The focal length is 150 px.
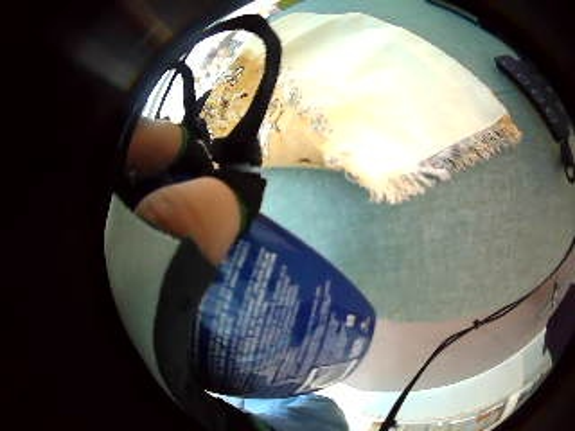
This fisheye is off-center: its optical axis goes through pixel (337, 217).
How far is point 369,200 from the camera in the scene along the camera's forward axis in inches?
4.29

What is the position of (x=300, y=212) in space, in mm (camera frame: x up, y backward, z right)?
(5, -148, -37)

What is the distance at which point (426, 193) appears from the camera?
0.284 ft

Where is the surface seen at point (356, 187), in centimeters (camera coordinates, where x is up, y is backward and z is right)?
(2.3, -11.1, 1.5)

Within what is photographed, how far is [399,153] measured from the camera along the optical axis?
0.264 feet

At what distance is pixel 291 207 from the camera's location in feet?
0.501

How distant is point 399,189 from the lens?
7.9cm

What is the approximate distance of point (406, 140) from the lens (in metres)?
0.079

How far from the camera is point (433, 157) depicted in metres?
0.077

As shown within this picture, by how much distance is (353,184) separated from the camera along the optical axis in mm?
112

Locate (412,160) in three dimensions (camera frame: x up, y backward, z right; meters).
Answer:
(0.036, -0.082, 0.048)

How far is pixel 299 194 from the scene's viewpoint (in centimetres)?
14.3
